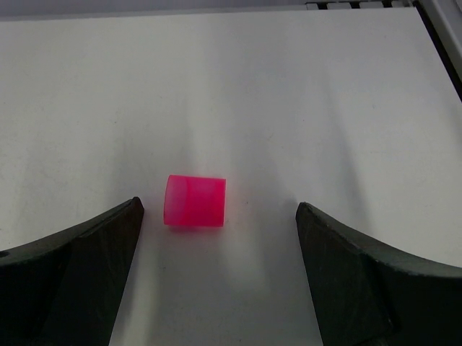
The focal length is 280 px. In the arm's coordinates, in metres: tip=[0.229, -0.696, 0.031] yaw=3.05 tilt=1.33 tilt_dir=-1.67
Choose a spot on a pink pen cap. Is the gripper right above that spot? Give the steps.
Pink pen cap: pixel (195, 198)
Spot straight below the gripper: (218, 208)
Offset right in the picture ≈ -0.012 m
Offset up in the picture ≈ 0.003 m
Picture right, in the arm's axes = (cos(yaw), sin(yaw)) = (cos(3.05), sin(3.05)) = (-0.996, 0.091)
Picture up, in the arm's axes = (-sin(yaw), cos(yaw)) = (-0.091, -0.996)
Move = offset right * picture right + offset up * picture up = -0.012 * (-0.996, 0.091) + 0.003 * (-0.091, -0.996) = (0.012, -0.004) m
Target = tip + move = (0.229, -0.696) + (0.012, -0.004) = (0.241, -0.700) m
Length of the move = sqrt(0.012^2 + (-0.004)^2) = 0.013 m
Lined up (within 0.02 m)? 0.013 < 0.02, so yes
